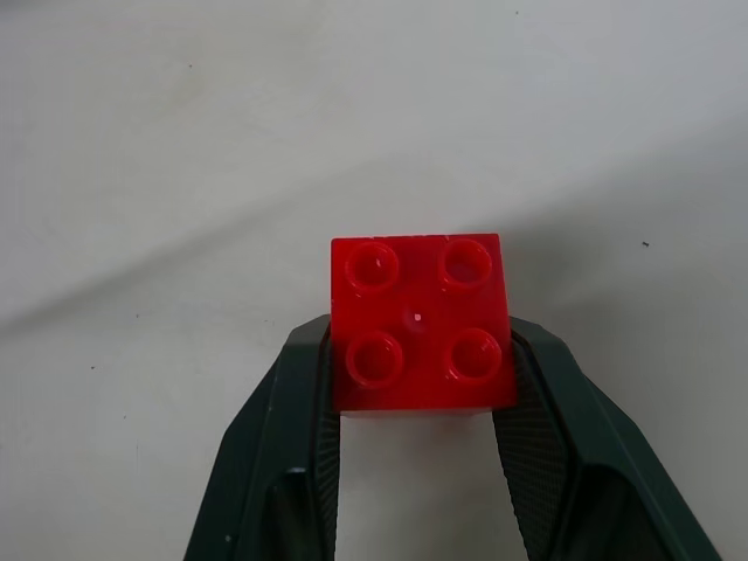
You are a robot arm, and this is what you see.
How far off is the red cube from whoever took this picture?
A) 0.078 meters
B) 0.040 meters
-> A
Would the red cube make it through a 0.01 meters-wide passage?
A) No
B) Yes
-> A
